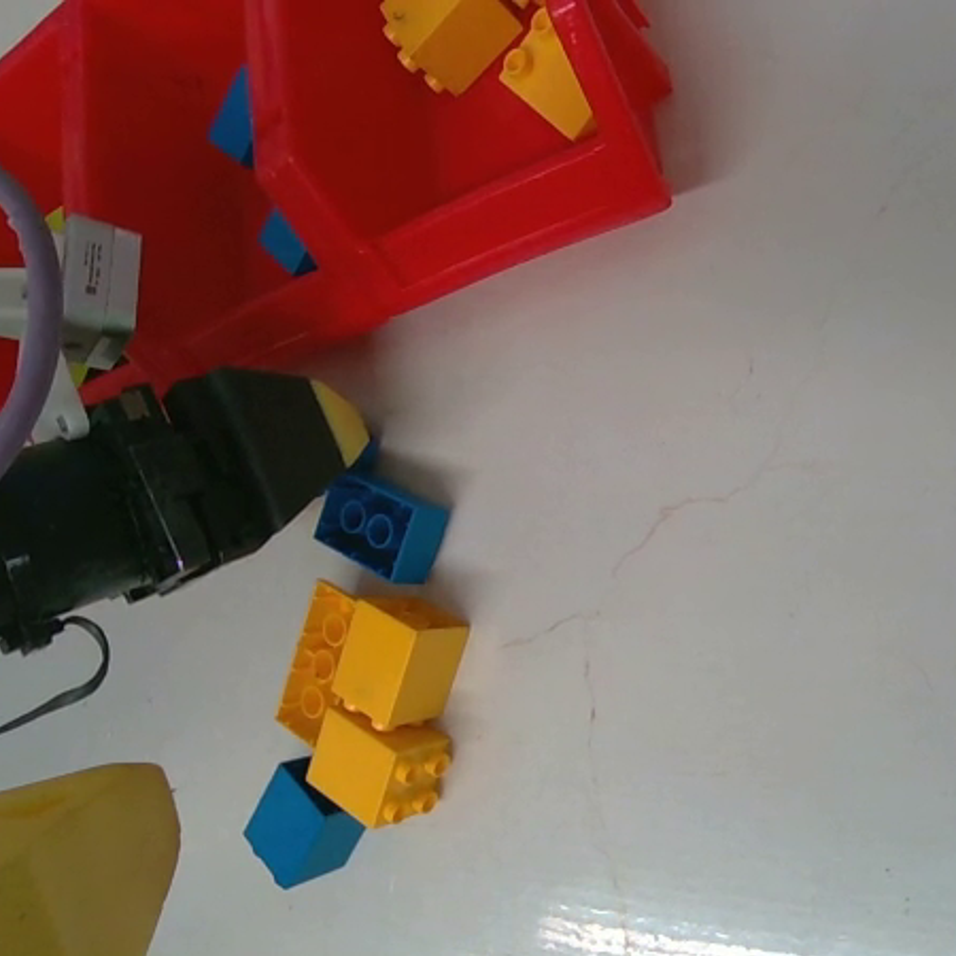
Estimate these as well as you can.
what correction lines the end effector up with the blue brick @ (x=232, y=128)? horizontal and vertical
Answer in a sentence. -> The offset is 0.159 m to the left and 0.058 m up.
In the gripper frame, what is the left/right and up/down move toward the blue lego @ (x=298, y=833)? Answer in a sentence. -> Move the gripper 0.111 m to the left and 0.185 m down.
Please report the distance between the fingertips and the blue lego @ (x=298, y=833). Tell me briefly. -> I'd put it at 0.270 m.
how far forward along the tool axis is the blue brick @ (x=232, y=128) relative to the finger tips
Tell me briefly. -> Around 0.338 m to go.
